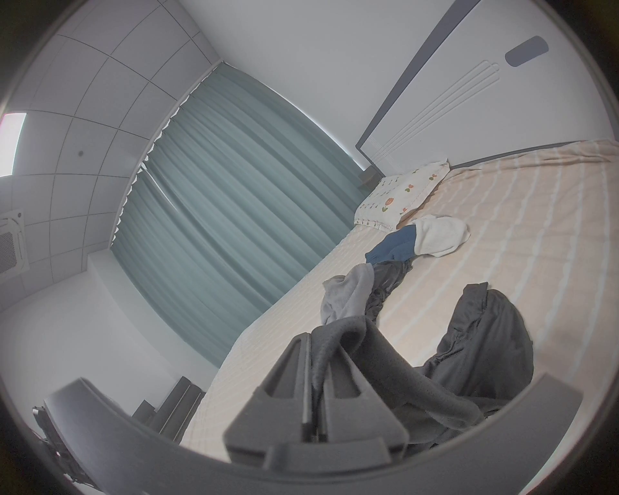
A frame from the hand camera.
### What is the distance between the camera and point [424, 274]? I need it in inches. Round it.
15 inches

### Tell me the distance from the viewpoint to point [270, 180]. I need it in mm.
1548 millimeters

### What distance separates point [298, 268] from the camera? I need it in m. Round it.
1.72 meters

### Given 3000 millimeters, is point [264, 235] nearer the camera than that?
yes

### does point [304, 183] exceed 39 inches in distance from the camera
yes

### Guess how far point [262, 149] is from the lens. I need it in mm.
1483 millimeters

